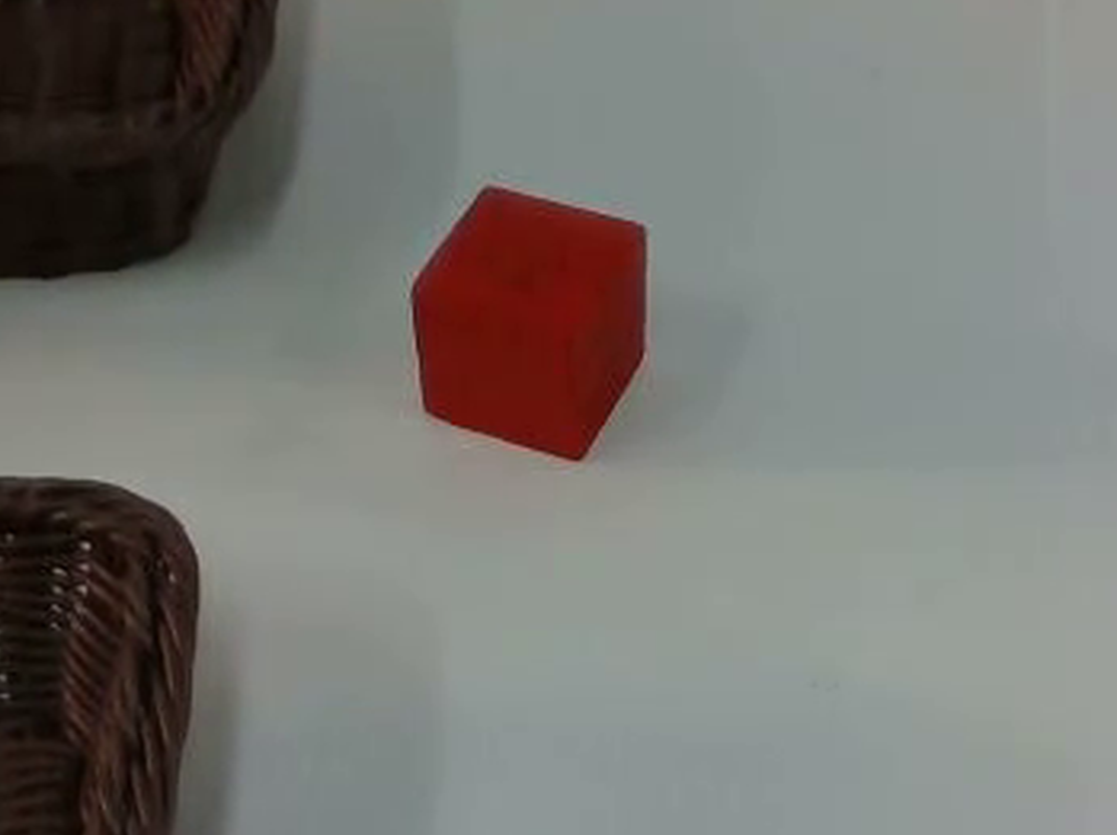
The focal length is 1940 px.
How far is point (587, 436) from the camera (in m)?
0.541
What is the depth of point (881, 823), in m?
0.458
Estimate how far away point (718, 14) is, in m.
0.679
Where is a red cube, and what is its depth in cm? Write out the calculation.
Pixel: (529, 305)
Opposite edges: (498, 437), (557, 207)
Apparent size = sqrt((557 - 498)**2 + (437 - 207)**2) = 237 px
True size ~ 6.5 cm
Distance = focal length * true size / apparent size = 1940 * 6.5 / 237 = 53.2 cm
